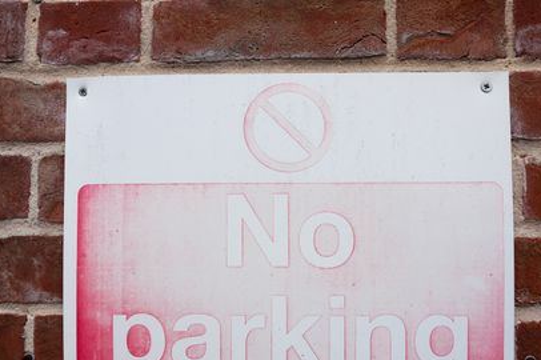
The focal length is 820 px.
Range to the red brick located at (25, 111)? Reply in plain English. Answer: In camera coordinates, the red brick located at (25, 111) has a depth of 76.6 cm.
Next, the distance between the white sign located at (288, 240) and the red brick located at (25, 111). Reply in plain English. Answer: The red brick located at (25, 111) lies at a distance from the white sign located at (288, 240) of about 27.2 cm.
